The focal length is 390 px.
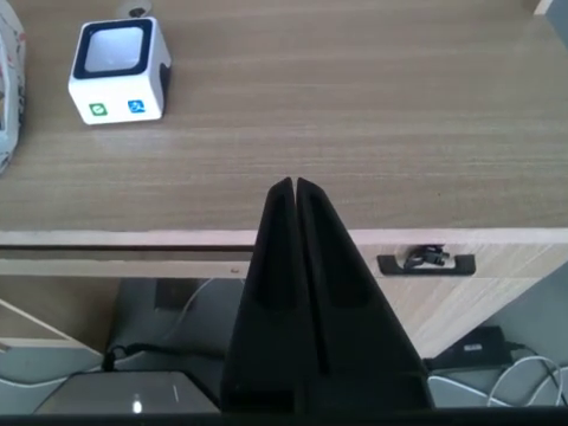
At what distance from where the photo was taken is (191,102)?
456mm

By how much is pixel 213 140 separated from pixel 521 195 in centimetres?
31.6

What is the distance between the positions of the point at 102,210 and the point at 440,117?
0.37 metres

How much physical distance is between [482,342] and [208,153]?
94.5 centimetres

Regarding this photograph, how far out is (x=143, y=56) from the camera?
1.378ft

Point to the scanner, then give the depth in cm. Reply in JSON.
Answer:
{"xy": [118, 75], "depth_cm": 40.6}

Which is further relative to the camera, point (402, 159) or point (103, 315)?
point (103, 315)

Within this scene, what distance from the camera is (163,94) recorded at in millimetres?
462

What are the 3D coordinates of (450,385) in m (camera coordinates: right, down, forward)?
(0.433, 0.450, 1.040)

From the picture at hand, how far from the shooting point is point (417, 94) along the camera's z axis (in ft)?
1.52

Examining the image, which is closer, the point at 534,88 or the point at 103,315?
the point at 534,88

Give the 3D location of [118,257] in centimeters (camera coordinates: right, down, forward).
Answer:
(-18.9, 5.1, 43.2)

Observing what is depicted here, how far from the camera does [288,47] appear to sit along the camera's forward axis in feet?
1.70

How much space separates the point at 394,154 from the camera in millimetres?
412

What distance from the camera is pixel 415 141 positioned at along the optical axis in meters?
0.42

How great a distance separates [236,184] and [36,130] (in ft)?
0.84

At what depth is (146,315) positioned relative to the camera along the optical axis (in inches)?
39.22
